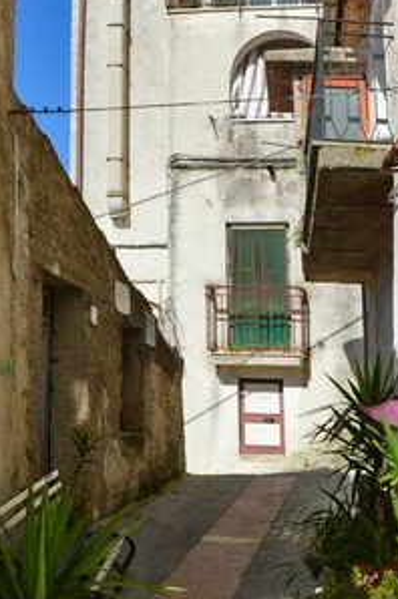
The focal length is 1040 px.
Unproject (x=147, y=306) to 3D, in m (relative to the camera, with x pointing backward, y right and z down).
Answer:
(-13.63, -0.66, 0.09)

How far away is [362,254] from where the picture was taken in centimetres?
1251

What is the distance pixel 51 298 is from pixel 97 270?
975mm

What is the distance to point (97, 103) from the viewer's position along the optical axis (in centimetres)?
2125

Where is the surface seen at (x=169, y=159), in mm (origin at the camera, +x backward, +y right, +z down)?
(-20439, -572, -2746)

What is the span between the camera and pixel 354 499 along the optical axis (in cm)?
732

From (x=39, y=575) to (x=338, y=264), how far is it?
9.91 m

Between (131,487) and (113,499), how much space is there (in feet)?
3.28

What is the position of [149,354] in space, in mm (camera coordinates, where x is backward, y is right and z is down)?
(-13688, -634, 712)

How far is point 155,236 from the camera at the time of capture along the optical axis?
21092 mm

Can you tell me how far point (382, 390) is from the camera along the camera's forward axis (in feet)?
24.9

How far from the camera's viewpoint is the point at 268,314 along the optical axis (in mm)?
20397

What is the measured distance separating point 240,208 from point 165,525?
10676mm

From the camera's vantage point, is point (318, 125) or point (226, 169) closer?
point (318, 125)

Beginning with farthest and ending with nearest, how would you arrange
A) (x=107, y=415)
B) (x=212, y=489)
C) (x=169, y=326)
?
(x=169, y=326) > (x=212, y=489) > (x=107, y=415)

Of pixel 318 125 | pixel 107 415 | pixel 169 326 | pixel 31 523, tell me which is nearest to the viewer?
pixel 31 523

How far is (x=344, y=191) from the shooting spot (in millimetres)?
9131

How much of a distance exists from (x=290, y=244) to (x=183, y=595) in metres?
13.1

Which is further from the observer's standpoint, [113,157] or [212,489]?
[113,157]

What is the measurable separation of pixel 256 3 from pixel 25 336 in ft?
51.1

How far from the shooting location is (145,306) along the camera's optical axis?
44.2 ft

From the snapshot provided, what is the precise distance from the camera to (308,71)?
18625 mm

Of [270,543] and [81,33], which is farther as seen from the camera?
[81,33]
